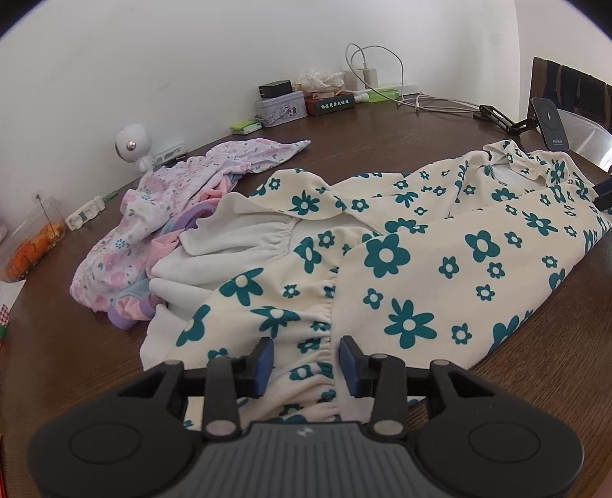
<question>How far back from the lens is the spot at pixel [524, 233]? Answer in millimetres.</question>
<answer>174 mm</answer>
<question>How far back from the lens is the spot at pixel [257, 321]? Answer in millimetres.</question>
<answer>159 mm</answer>
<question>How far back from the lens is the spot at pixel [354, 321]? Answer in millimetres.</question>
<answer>165 mm</answer>
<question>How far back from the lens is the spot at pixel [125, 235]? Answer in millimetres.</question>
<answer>232 mm</answer>
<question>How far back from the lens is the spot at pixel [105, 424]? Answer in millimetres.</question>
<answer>50 mm</answer>
